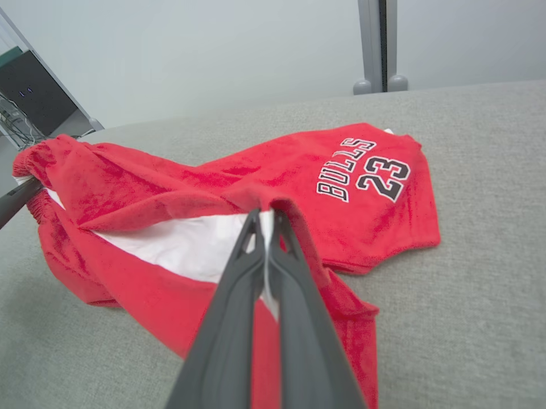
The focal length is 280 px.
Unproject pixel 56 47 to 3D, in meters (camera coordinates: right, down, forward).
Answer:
(-0.665, -0.482, 0.816)

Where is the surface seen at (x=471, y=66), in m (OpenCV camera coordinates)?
(0.375, -0.262, 0.517)

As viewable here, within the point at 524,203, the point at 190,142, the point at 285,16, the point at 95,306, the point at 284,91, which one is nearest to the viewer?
the point at 524,203

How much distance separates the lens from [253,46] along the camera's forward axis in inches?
24.49

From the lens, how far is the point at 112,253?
0.195 meters

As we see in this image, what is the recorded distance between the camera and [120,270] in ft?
0.619

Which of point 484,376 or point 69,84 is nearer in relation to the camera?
point 484,376

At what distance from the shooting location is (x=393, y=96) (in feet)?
1.099

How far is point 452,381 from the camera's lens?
0.137 metres

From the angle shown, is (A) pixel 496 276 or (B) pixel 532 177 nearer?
(A) pixel 496 276

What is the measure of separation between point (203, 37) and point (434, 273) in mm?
695

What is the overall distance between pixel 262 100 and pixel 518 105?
0.559 meters

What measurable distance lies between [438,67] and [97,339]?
67.8cm

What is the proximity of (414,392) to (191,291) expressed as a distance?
0.435ft

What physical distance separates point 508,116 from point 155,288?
0.327 m

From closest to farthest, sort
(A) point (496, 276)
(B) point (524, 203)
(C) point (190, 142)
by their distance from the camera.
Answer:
(A) point (496, 276) < (B) point (524, 203) < (C) point (190, 142)

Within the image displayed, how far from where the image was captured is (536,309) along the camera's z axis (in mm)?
144

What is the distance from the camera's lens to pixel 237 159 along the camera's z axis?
10.80 inches

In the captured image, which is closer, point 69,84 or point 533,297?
point 533,297

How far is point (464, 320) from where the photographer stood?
0.495ft

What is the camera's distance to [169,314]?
0.172 m

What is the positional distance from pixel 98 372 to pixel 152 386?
0.052 m

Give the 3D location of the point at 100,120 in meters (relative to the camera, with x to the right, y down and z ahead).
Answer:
(-0.648, -0.319, 1.029)
